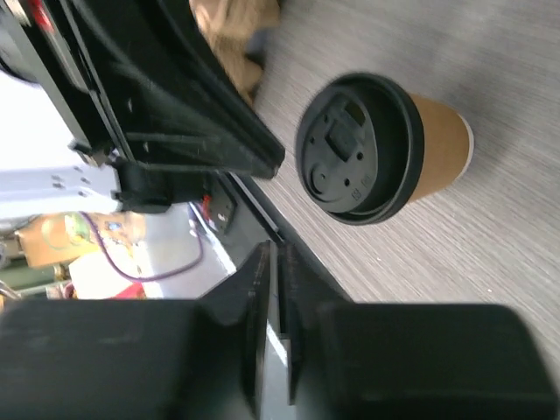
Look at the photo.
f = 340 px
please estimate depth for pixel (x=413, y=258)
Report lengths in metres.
0.279
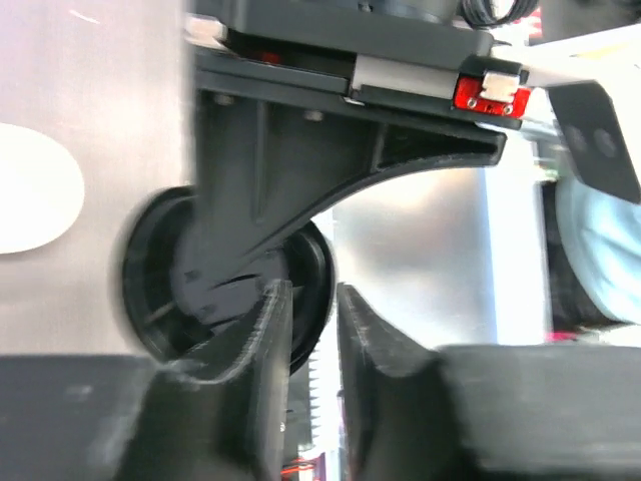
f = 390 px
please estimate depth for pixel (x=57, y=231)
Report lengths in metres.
0.282
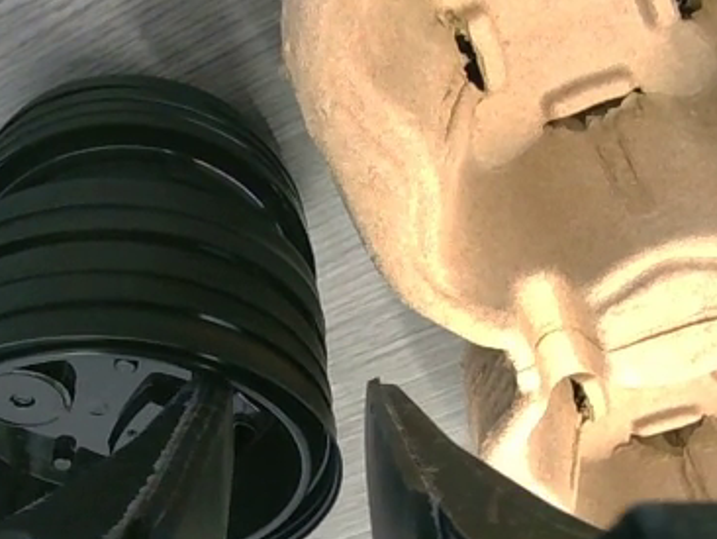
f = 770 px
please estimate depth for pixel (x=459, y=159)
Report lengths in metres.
0.160
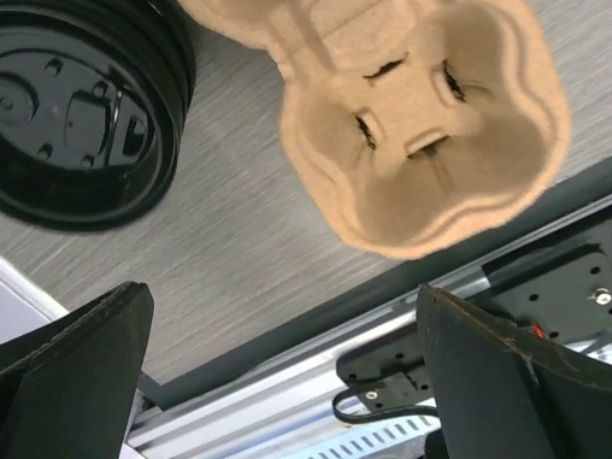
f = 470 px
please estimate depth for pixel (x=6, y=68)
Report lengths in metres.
0.168
